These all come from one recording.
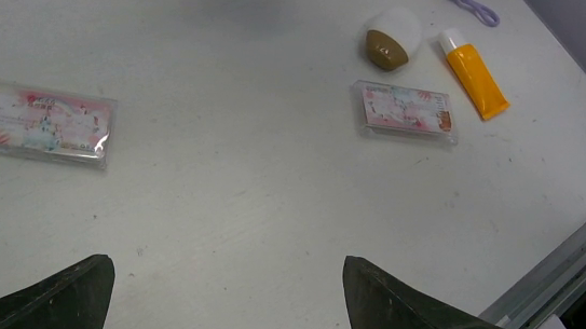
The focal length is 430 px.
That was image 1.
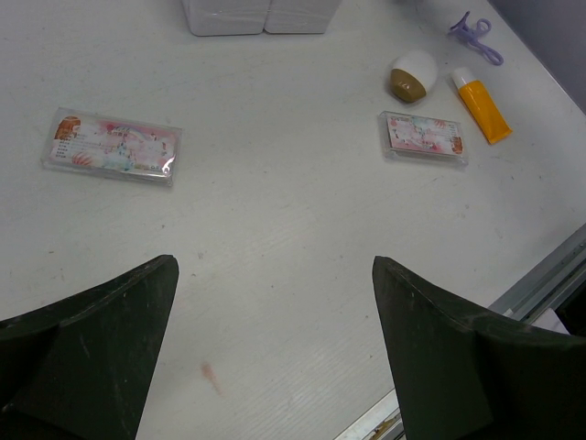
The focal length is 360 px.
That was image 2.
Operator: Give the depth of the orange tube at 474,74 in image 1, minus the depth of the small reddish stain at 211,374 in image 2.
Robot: 18.2 cm
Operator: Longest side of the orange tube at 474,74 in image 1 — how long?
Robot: Roughly 11.7 cm
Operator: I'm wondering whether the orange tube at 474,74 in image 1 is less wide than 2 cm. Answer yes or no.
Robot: No
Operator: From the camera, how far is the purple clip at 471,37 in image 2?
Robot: Roughly 55.4 cm
